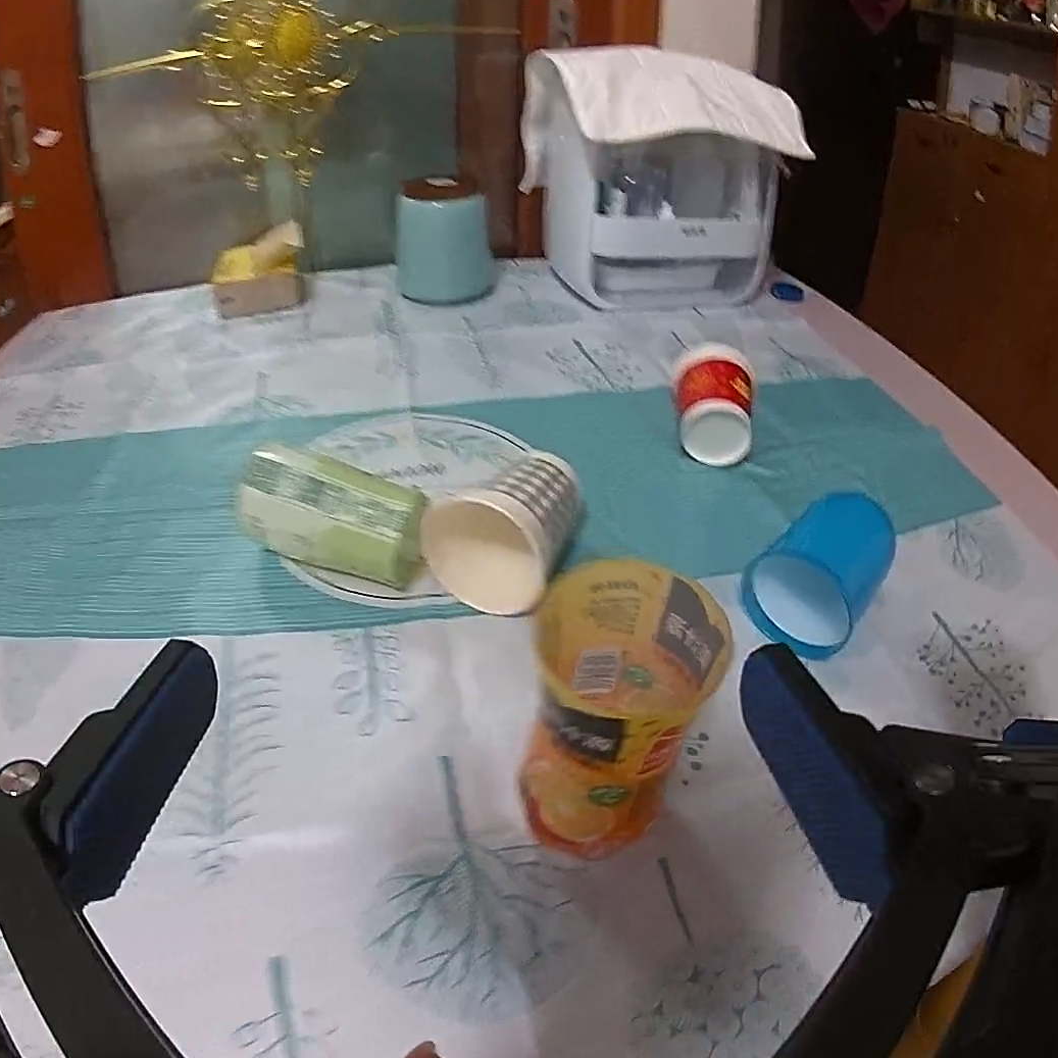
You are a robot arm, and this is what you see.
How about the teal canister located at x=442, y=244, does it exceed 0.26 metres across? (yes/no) No.
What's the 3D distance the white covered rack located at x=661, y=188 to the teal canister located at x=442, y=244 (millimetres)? About 261 millimetres.
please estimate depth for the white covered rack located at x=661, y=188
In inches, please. The white covered rack located at x=661, y=188 sits about 25.7 inches away.
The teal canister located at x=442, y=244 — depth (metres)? It's about 0.678 metres away.
